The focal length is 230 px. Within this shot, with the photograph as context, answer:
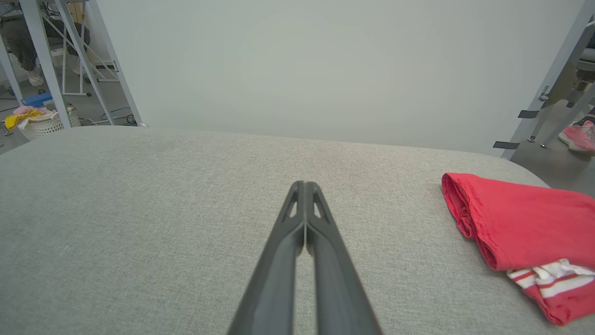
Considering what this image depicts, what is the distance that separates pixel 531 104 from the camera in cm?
54.7

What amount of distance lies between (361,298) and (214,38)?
2.328 feet

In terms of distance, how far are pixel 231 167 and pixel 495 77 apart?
644 mm

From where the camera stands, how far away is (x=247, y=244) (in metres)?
0.247

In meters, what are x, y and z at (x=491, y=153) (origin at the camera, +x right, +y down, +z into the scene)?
(0.563, -0.037, 0.642)

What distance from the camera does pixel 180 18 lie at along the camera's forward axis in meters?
0.594

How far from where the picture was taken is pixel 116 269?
0.226 m

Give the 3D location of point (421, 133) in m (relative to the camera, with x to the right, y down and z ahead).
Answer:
(0.359, -0.095, 0.648)

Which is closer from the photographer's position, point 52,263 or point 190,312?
point 190,312

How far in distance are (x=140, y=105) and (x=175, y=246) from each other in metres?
0.753

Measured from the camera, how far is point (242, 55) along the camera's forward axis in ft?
2.033

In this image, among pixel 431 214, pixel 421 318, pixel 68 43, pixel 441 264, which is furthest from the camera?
pixel 68 43

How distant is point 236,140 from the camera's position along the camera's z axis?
46.0 cm

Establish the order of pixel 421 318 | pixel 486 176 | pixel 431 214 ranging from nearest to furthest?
pixel 421 318 < pixel 431 214 < pixel 486 176

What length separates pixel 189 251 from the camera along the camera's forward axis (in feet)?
0.793

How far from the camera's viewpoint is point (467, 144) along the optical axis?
2.102 feet

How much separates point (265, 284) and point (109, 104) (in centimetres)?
236.4

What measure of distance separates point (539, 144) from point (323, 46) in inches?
62.28

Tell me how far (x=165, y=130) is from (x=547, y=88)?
90.9 cm

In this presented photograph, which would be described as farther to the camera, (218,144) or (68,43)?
(68,43)

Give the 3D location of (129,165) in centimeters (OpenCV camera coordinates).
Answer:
(-27.3, -0.1, 37.0)

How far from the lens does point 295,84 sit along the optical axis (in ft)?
2.096
